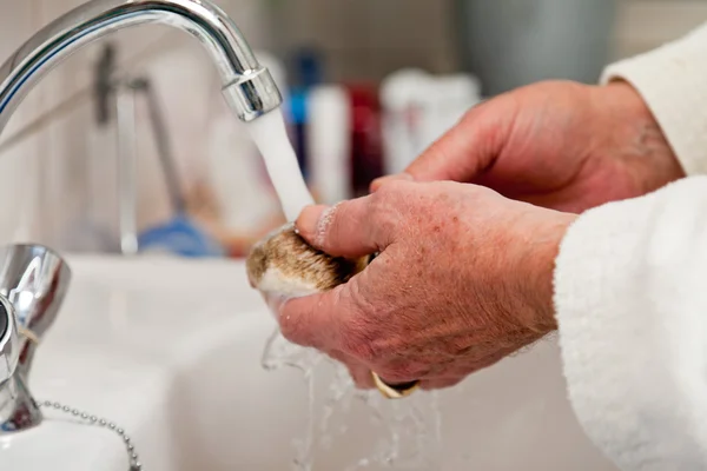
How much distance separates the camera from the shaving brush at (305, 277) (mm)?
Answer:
It's 594 millimetres away.
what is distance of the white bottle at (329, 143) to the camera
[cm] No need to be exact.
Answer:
Looks like 107 centimetres.
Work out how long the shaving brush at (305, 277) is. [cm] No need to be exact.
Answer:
Roughly 9 centimetres.
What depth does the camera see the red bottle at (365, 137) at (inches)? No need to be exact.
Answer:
46 inches from the camera.
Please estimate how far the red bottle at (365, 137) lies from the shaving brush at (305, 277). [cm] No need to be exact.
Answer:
59 centimetres
